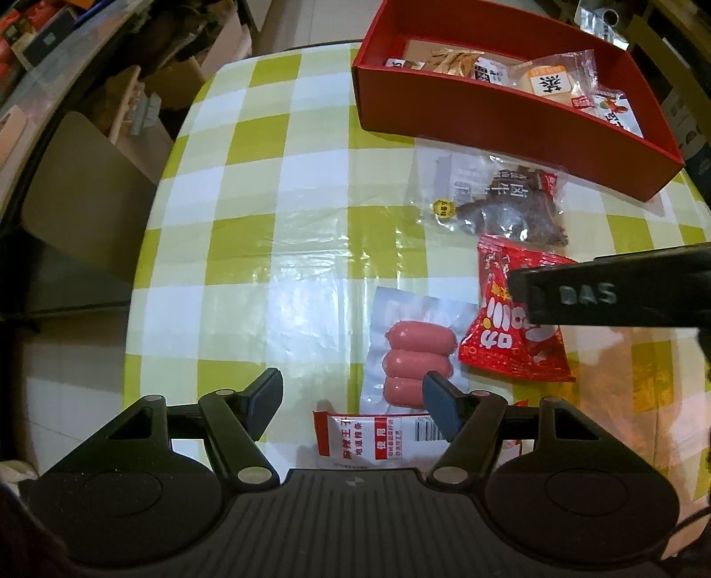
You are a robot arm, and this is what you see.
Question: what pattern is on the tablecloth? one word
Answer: Checked

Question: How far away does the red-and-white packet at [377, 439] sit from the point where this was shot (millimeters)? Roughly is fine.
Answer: I'd estimate 182 mm.

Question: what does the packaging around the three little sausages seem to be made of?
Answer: It looks like clear plastic.

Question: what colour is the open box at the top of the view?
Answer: The box is dark red.

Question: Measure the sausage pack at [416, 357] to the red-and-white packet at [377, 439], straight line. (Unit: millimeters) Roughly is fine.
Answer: Just about 54 mm.

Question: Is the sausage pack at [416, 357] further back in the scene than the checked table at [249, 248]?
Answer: No.

